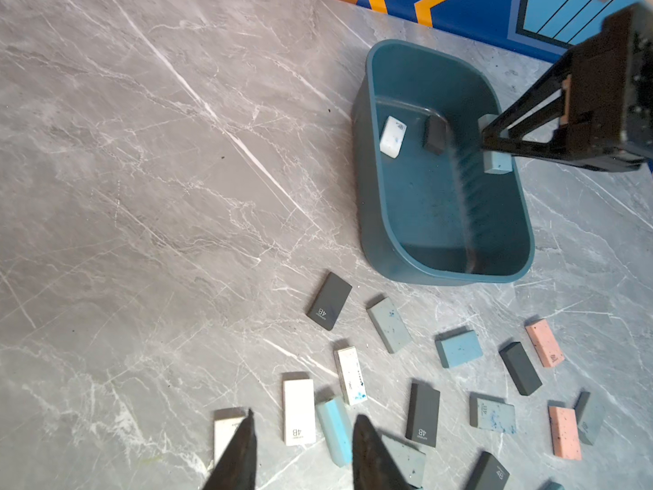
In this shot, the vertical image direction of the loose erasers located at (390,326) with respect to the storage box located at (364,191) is down.
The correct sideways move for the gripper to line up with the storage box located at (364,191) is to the right.
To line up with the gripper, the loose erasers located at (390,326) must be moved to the left in this image.
